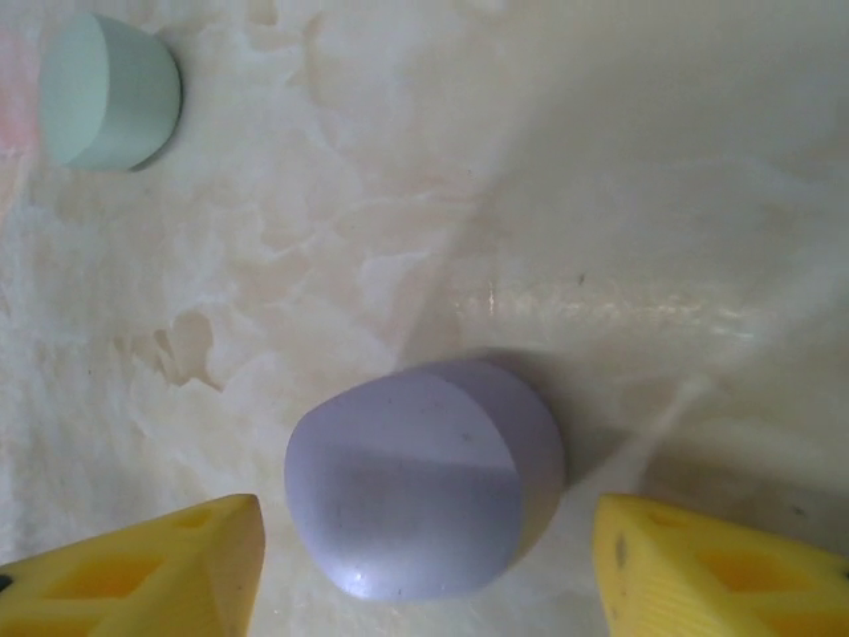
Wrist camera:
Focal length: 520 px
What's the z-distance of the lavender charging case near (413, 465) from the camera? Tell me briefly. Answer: 83mm, roughly.
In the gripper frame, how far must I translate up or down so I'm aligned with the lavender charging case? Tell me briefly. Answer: Looks like 16mm up.
